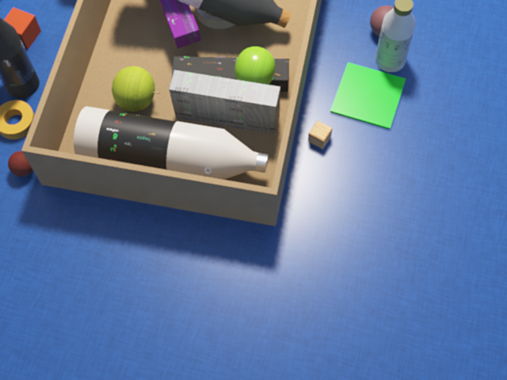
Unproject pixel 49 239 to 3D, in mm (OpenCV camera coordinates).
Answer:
(-331, 80, 1262)

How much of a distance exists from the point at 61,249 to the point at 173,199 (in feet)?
0.65

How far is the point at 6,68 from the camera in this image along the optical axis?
51.04 inches

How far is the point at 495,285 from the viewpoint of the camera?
1217 mm

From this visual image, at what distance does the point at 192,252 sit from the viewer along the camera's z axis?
1.25 m

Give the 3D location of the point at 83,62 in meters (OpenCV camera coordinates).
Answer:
(-0.302, -0.226, 1.378)

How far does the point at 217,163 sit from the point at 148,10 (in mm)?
397

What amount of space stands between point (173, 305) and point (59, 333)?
0.591ft

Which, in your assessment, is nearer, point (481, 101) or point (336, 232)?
point (336, 232)

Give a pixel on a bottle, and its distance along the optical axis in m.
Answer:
(395,36), 1.301 m

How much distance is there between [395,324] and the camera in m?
1.19

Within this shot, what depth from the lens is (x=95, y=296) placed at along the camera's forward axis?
1219 millimetres

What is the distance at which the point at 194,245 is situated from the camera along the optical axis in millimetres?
1254

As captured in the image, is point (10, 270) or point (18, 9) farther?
point (18, 9)

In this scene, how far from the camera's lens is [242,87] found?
126.6 centimetres

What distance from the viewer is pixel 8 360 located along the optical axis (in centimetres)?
117.7

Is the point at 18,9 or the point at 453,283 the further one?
the point at 18,9

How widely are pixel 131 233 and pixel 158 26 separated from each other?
1.362ft
